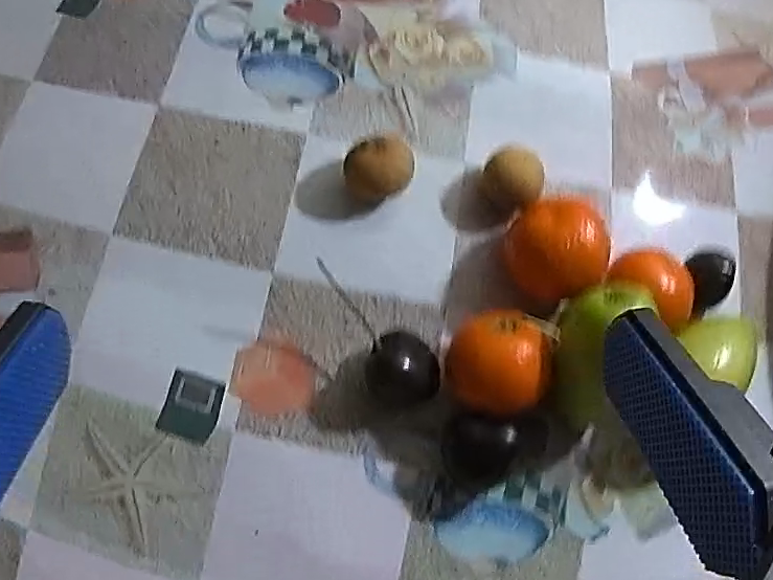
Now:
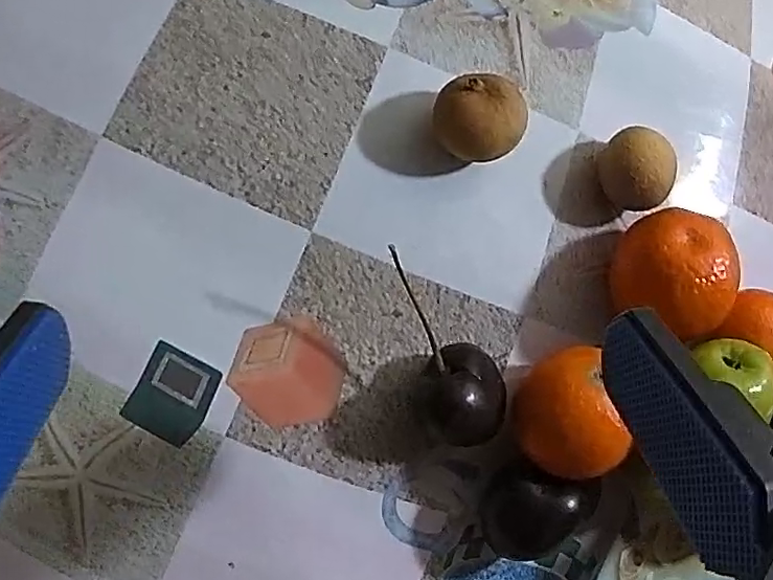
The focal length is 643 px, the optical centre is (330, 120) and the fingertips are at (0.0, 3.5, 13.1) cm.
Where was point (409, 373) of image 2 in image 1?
[363, 360]
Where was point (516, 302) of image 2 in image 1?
[437, 296]
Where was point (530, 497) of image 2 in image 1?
[473, 435]
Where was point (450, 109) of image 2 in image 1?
[354, 167]
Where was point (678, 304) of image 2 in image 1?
[557, 269]
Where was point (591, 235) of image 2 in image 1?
[489, 237]
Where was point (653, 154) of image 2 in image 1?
[520, 166]
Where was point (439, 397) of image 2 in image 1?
[382, 369]
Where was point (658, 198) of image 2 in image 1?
[531, 197]
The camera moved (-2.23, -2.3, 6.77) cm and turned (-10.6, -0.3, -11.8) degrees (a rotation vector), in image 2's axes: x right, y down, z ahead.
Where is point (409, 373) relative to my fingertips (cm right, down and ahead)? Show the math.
Same point in image 1: (363, 360)
Lens distortion: large, but it has little effect on this depth
Corrected for the turn = (363, 360) rotated by (10.6, 0.3, 11.8) degrees = (329, 235)
Shift in y = 235 - 373 = -138 px
Pixels from centre = 235 - 120 = 115 px
Depth = (focal length × move down - pixels from centre × move ahead) / shift = (643 × (-2.3) - 115 × 6.77) / (-138) = (-1478.9 - 778.55) / (-138) = -2257.45 / (-138) = 16.4 cm
Right of the camera ≈ 2.2 cm
Down from the camera ≈ 6.9 cm
Offset = (right, down, depth) - fingertips = (2.2, 6.9, 16.4) - (0.0, 3.5, 13.1) = (2.2, 3.4, 3.3) cm
Between the fingers? no
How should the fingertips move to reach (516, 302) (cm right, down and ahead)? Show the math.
Same point in image 1: (437, 296)
Lens distortion: small
Corrected for the turn = (437, 296) rotated by (10.6, 0.3, 11.8) degrees = (412, 191)
Shift in y = 191 - 302 = -111 px
Pixels from centre = 191 - 120 = 71 px
Depth = (focal length × move down - pixels from centre × move ahead) / shift = (643 × (-2.3) - 71 × 6.77) / (-111) = (-1478.9 - 480.67) / (-111) = -1959.57 / (-111) = 17.7 cm
Right of the camera ≈ 5.4 cm
Down from the camera ≈ 5.3 cm
Offset = (right, down, depth) - fingertips = (5.4, 5.3, 17.7) - (0.0, 3.5, 13.1) = (5.4, 1.8, 4.6) cm
Between the fingers? no
